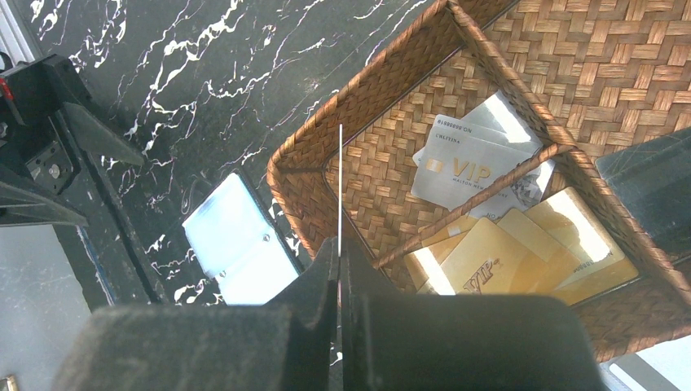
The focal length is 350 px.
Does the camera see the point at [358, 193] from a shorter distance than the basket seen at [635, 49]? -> no
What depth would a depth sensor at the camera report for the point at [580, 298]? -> Somewhere near 0.227 m.
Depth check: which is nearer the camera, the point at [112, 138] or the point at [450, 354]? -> It's the point at [450, 354].
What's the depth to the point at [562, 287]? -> It's 0.231 m away.
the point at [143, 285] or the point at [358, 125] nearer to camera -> the point at [358, 125]
